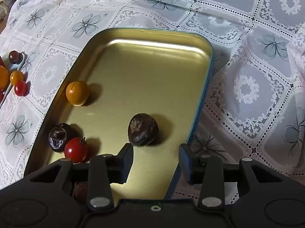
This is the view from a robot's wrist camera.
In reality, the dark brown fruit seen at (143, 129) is 3.7 cm wide.
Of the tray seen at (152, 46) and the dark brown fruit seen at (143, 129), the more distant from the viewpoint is the tray.
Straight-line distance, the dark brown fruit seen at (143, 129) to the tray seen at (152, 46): 14.8 cm.
